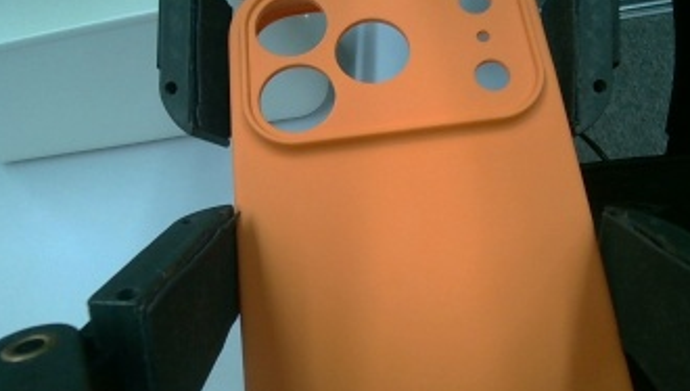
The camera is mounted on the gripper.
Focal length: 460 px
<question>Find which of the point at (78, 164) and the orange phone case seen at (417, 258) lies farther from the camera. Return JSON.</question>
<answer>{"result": "point at (78, 164)"}</answer>
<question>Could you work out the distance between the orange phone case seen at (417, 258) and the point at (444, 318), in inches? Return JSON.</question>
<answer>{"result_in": 0.5}</answer>
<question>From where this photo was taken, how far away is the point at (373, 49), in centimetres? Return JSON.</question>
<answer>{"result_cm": 30.1}</answer>
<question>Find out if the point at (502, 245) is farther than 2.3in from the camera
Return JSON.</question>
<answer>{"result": true}</answer>
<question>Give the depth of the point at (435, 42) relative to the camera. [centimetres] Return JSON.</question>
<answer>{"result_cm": 9.7}</answer>
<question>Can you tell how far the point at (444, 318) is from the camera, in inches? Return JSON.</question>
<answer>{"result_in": 3.2}</answer>
